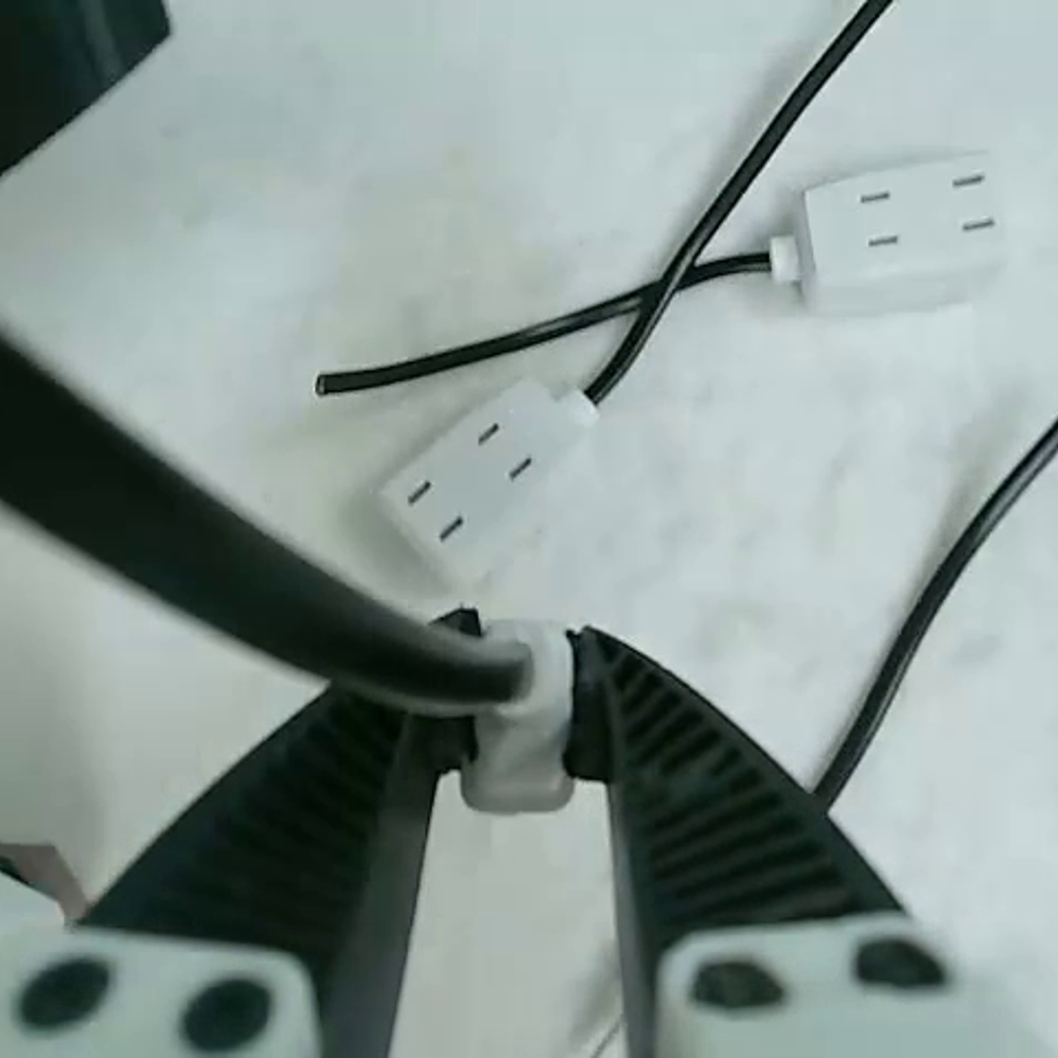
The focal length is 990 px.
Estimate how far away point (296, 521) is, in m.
0.256
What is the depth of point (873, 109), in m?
0.272
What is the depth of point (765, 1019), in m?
0.071
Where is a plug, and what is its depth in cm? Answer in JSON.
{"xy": [477, 490], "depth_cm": 25.3}
